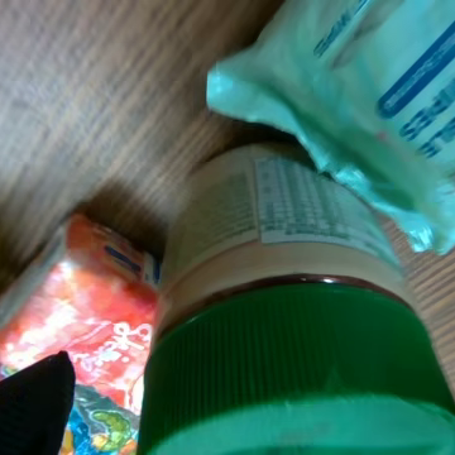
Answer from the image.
* **the packet located at x=429, y=92 left-right offset (cm; count right as positive):** 3.2
* **up-down alignment to the packet located at x=429, y=92, tool frame (cm; positive means up):** 6.1
* **the packet located at x=429, y=92 observed depth (cm):** 8.2
